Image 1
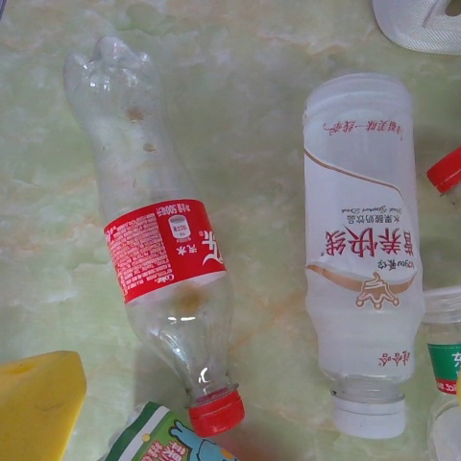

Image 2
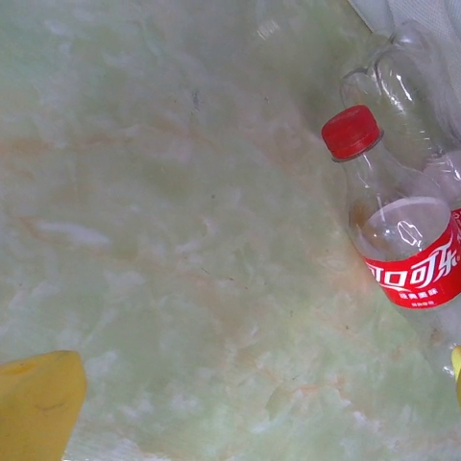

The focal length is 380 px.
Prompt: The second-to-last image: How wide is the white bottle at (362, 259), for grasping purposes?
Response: around 60mm

